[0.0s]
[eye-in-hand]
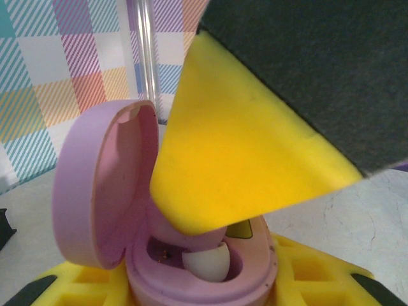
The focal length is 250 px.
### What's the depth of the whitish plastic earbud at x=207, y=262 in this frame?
Somewhere near 0.056 m.

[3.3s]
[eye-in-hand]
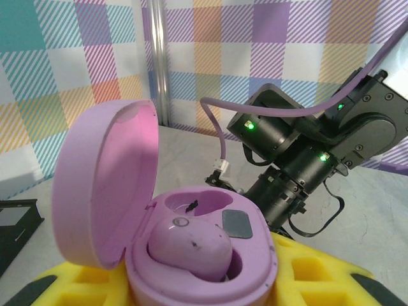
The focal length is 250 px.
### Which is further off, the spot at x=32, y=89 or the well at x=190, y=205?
That would be the spot at x=32, y=89.

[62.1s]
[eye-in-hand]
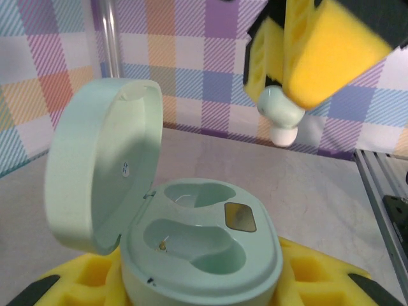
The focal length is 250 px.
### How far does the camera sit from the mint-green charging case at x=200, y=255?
It's roughly 0.063 m from the lens.

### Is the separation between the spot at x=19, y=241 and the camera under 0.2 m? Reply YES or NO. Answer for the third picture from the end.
NO

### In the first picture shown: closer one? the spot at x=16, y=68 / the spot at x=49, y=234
The spot at x=49, y=234 sits closer.

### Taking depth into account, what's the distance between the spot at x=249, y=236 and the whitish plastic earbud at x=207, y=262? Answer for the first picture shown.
It comes to 0.016 m.

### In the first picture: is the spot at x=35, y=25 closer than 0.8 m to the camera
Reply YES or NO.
YES

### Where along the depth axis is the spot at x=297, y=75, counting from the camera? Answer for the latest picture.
Roughly 0.099 m from the viewpoint.

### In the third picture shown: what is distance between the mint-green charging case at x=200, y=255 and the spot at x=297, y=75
roughly 0.077 m

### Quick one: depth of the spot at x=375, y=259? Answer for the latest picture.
Estimated at 0.357 m.

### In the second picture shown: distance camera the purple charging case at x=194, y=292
It's roughly 0.050 m from the lens.

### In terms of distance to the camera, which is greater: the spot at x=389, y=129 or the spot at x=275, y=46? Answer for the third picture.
The spot at x=389, y=129, it's more distant.

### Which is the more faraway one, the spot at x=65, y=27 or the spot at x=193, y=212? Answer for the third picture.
The spot at x=65, y=27 is deeper.

